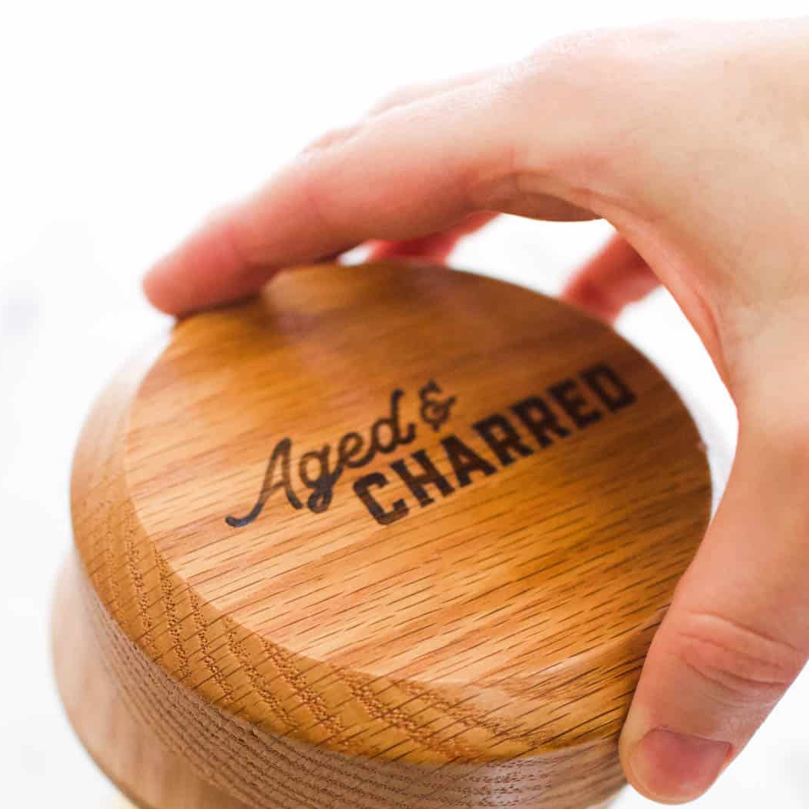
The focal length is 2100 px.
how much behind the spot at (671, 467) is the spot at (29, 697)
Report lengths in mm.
~126mm
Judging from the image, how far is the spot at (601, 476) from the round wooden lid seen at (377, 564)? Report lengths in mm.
~44mm
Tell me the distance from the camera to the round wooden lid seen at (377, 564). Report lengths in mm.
~320mm
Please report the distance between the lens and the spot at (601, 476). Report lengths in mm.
~340mm
